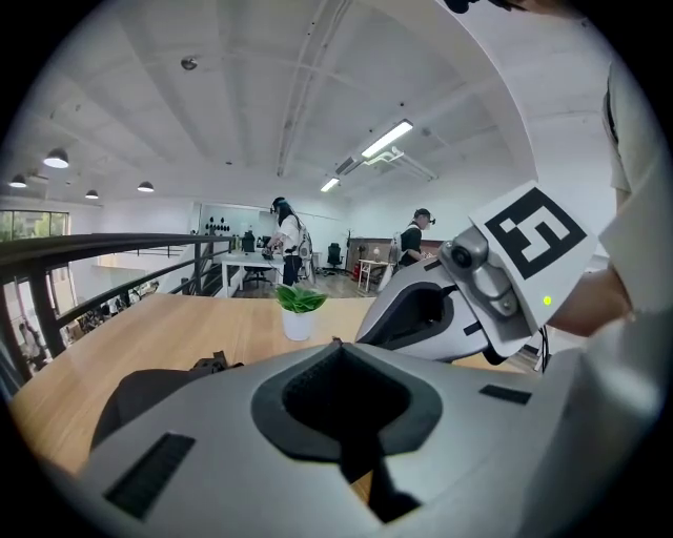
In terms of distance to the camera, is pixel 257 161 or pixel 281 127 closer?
pixel 281 127

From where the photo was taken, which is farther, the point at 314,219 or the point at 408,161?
the point at 314,219

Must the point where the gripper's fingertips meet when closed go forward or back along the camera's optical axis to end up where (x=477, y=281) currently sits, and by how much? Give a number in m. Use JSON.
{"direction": "back", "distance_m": 0.020}

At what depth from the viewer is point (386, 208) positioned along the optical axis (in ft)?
13.74

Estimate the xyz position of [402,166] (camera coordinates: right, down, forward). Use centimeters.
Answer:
(129.1, -199.7, 269.8)

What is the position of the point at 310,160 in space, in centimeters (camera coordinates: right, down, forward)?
(-74.8, -306.9, 400.2)

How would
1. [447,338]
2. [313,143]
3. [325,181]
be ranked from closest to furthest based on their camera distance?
[447,338]
[313,143]
[325,181]

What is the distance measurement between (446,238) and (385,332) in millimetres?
3393

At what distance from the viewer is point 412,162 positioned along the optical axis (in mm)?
2432

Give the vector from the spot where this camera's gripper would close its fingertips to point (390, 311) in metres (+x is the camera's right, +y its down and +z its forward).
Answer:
(0.040, -0.014, 0.024)

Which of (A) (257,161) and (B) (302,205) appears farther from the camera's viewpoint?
(B) (302,205)

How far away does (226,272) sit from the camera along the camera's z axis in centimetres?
167.2

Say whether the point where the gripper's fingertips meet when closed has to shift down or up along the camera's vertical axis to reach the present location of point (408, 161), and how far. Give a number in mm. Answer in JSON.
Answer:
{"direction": "up", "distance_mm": 1996}

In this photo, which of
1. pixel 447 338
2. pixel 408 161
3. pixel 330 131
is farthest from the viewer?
pixel 330 131

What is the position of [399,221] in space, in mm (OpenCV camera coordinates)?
(1583, -1176, 3803)

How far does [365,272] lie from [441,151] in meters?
3.38

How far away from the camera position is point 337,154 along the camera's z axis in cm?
360.5

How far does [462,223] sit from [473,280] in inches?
130.39

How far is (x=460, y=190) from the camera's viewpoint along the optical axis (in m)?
2.38

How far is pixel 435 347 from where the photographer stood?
0.312 ft

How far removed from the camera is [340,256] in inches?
235.74

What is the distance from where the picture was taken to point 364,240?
5.01m

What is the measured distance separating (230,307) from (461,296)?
2.251 feet

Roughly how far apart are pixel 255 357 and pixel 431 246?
11.603 feet

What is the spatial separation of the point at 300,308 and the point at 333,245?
5.63 meters

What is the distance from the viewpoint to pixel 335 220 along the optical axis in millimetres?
5895

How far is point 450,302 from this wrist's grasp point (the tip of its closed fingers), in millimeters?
85
